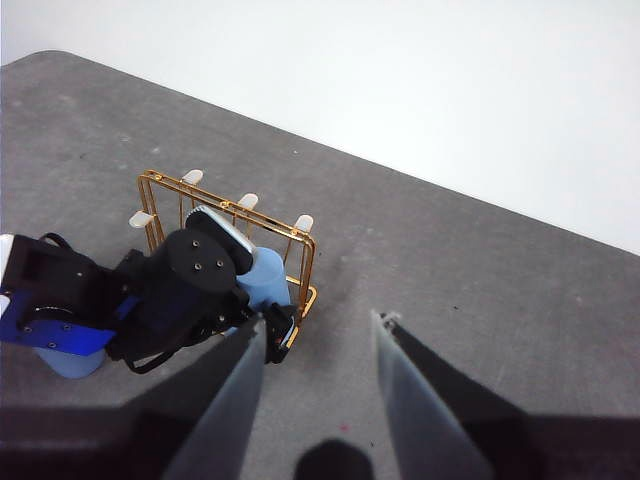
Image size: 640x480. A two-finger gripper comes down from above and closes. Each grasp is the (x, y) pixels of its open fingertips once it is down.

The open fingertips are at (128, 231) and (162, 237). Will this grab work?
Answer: Yes

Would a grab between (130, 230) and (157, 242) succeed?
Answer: Yes

